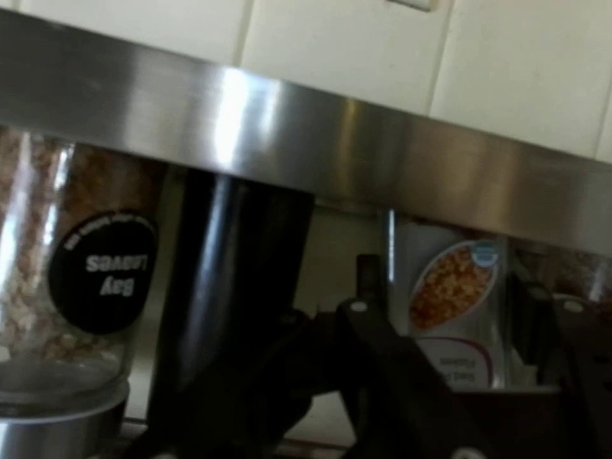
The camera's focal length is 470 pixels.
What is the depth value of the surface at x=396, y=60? ~19.9cm
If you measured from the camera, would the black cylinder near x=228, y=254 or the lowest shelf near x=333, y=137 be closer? the lowest shelf
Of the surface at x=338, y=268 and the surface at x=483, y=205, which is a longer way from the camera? the surface at x=338, y=268
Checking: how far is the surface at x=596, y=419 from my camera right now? ~7.3cm
